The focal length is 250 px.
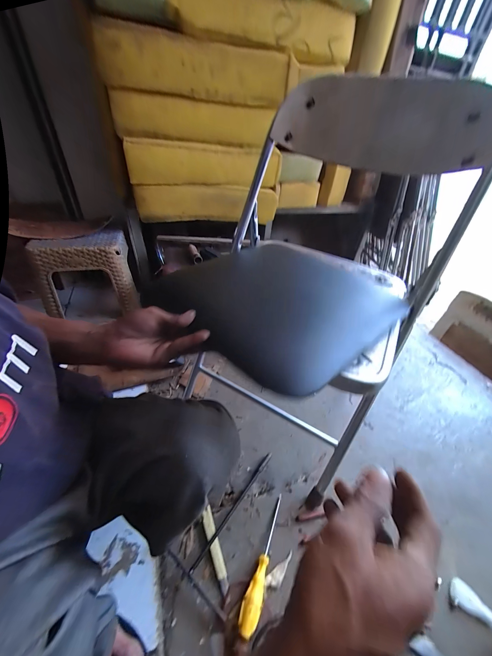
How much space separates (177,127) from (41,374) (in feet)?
2.566

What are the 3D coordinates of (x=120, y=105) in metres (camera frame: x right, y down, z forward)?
(-0.344, -0.609, 0.672)

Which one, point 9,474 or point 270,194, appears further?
point 270,194

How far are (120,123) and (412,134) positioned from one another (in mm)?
752

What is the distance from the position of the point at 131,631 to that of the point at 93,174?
3.799 feet

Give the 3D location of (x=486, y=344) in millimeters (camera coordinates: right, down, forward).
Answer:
(1040, 72, 1058)

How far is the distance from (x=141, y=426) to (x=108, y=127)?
87.3cm

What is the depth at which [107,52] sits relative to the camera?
595 mm

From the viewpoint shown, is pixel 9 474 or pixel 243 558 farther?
pixel 243 558

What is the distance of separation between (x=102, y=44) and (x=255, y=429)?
1.042 metres

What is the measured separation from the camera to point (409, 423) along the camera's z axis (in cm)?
76.4

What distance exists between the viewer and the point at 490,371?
106.9 centimetres

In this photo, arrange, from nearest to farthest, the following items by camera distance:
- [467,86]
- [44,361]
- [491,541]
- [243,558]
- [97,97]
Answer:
[44,361], [467,86], [243,558], [491,541], [97,97]

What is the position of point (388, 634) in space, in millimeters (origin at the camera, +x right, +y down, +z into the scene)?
(79, 170, 136)

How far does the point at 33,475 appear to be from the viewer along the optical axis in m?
0.242

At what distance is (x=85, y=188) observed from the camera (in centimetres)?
87.7

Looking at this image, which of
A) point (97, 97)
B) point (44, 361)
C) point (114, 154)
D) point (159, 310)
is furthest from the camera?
point (114, 154)

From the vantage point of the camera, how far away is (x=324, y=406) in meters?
0.783

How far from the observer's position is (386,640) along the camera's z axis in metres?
0.135

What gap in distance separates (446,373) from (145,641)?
3.684 feet

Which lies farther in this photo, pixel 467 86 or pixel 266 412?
pixel 266 412

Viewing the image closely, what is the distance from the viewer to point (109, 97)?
664mm

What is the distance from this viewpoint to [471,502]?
60.6 centimetres
